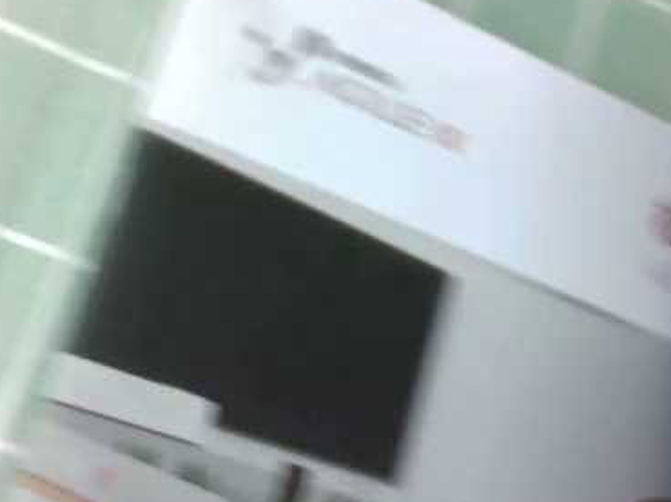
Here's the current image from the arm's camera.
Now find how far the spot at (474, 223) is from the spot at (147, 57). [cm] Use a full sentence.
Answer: Taking depth into account, the spot at (147, 57) and the spot at (474, 223) are 10 centimeters apart.
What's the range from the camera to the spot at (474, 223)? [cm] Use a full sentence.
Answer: The camera is separated from the spot at (474, 223) by 28 centimeters.
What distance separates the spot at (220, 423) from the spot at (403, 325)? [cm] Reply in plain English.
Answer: Straight-line distance, the spot at (220, 423) to the spot at (403, 325): 5 centimeters.
